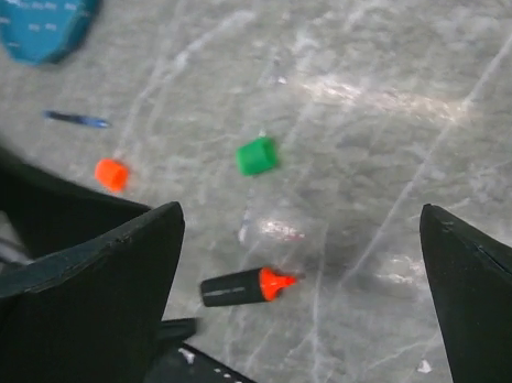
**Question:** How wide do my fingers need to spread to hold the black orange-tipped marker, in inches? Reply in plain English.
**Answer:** The true width of the black orange-tipped marker is 1.1 in.

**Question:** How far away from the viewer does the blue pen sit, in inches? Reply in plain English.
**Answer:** The camera sees the blue pen at a depth of 19.5 in.

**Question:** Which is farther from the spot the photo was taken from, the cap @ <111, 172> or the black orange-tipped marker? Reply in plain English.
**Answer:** Of the cap @ <111, 172> and the black orange-tipped marker, the one sitting further away is the cap.

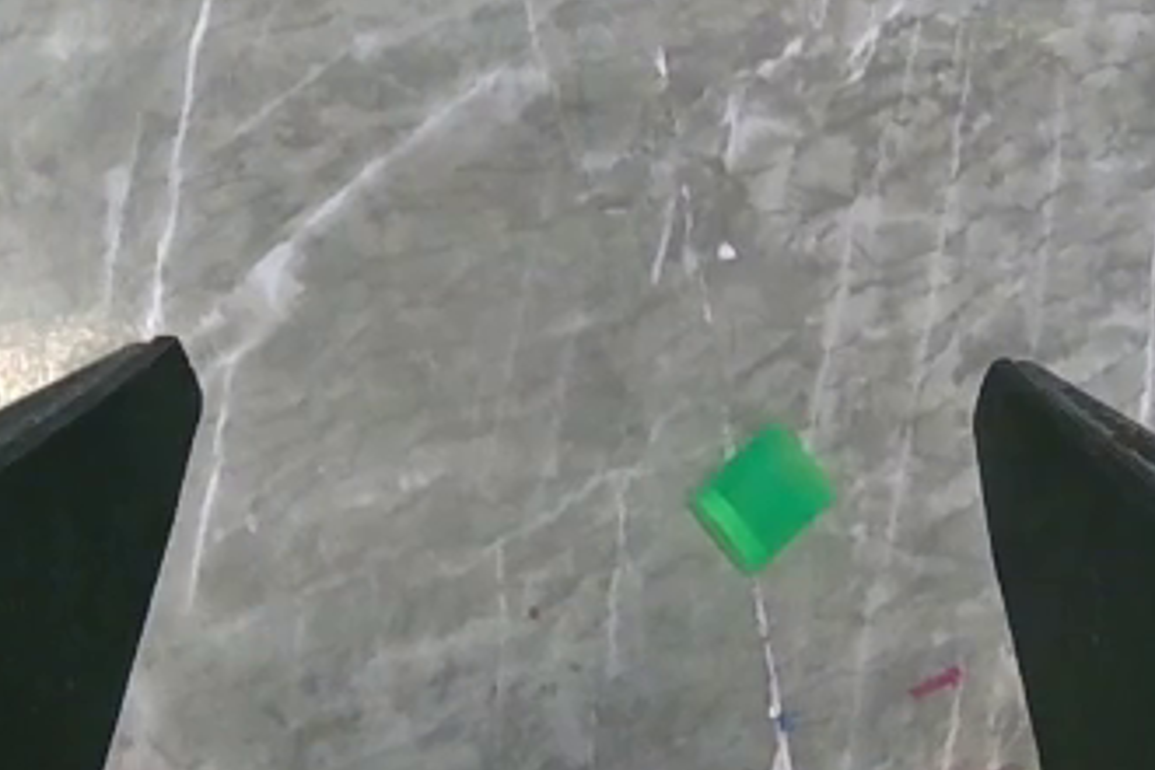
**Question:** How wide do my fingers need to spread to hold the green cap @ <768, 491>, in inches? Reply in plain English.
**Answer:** The true width of the green cap @ <768, 491> is 1.3 in.

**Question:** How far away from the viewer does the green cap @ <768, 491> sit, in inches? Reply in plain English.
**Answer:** The camera sees the green cap @ <768, 491> at a depth of 13.9 in.

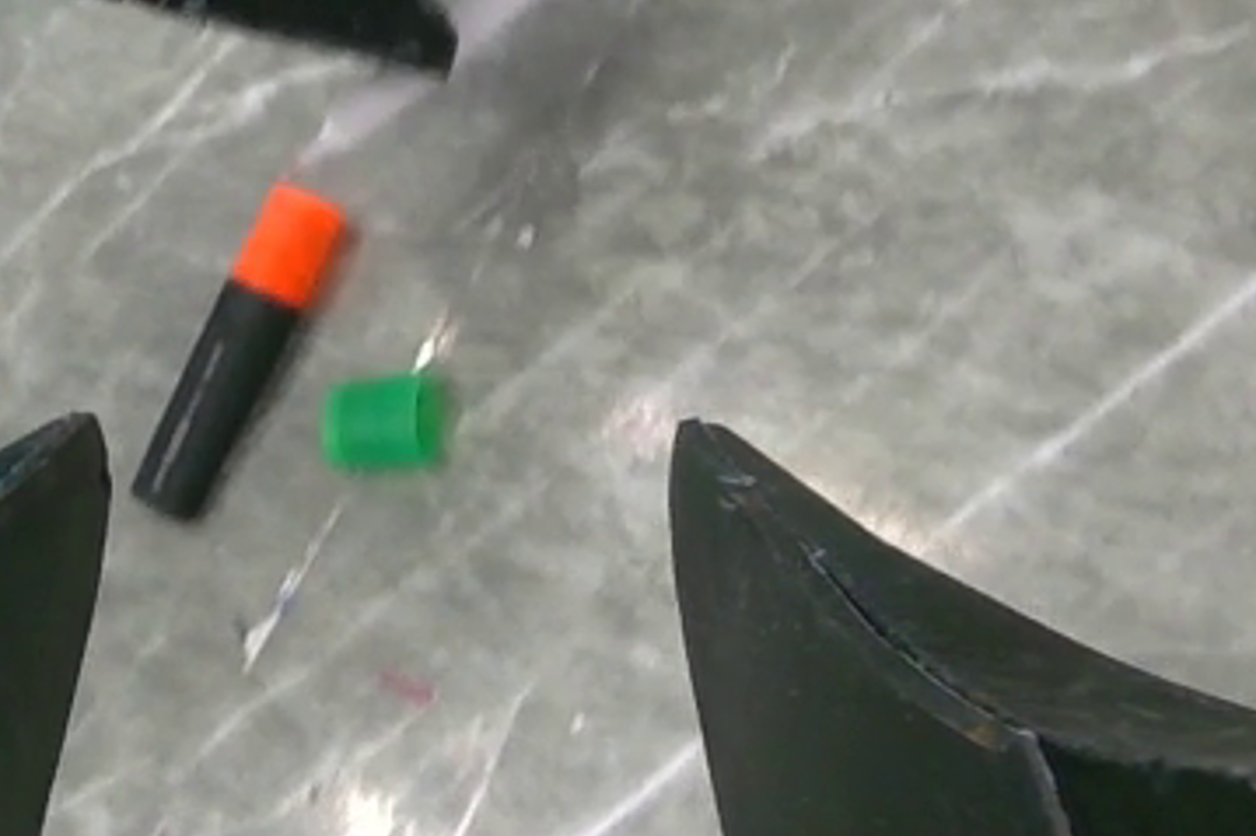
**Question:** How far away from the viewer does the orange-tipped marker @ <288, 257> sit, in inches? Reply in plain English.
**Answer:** The camera sees the orange-tipped marker @ <288, 257> at a depth of 16.4 in.

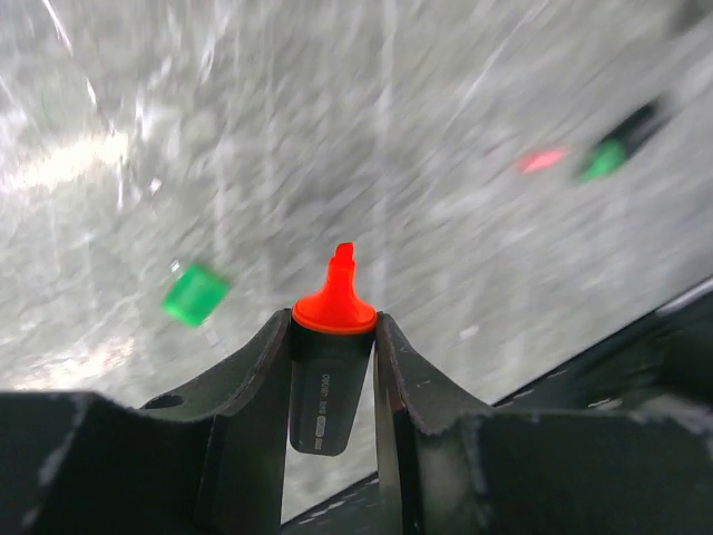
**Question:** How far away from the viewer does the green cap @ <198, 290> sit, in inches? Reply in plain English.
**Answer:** The camera sees the green cap @ <198, 290> at a depth of 10.0 in.

